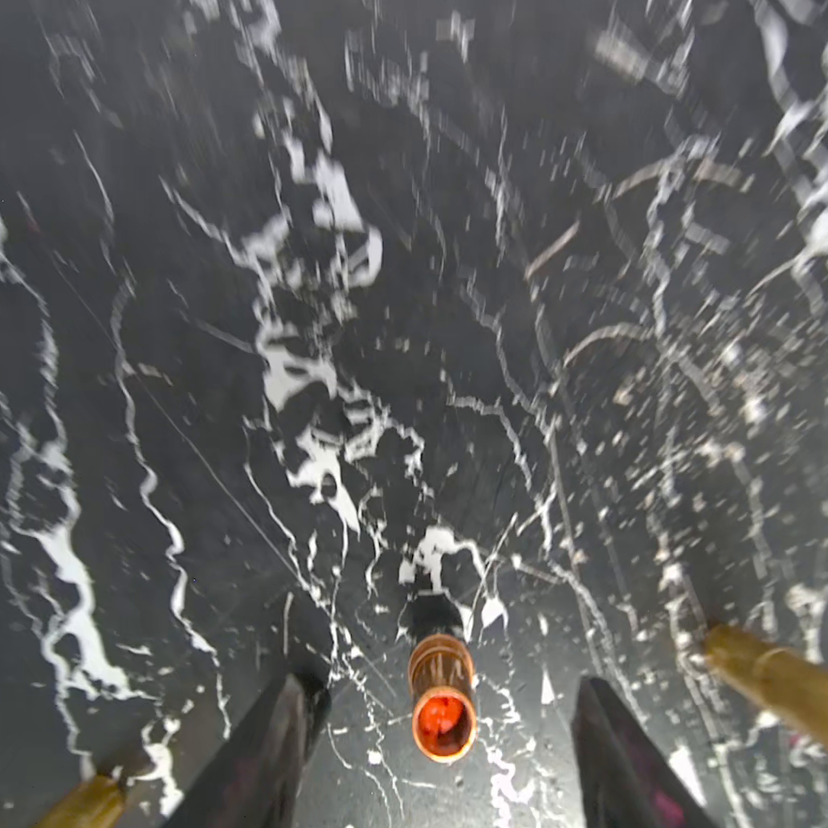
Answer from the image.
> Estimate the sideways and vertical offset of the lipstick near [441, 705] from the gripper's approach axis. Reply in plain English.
The gripper should go 0.1 cm left and 3.5 cm down.
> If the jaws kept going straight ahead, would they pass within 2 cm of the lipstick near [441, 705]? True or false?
false
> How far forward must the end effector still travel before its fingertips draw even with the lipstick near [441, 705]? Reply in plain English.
2.6 cm more.
